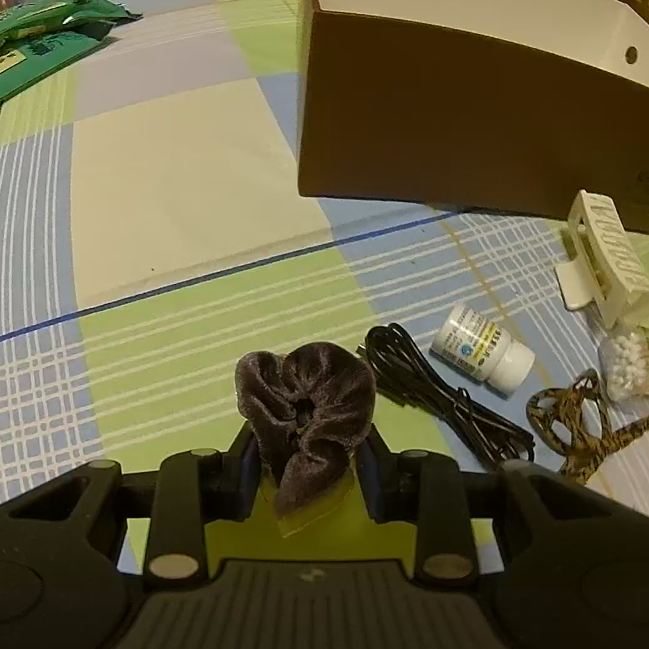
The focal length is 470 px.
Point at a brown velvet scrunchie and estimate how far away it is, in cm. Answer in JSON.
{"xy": [306, 404], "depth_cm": 13.7}
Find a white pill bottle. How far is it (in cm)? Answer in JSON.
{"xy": [484, 350], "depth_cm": 20.0}
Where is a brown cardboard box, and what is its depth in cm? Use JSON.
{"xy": [503, 128], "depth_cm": 21.6}
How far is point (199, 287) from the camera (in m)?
0.23
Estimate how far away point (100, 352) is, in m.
0.21
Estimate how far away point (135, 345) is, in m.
0.21
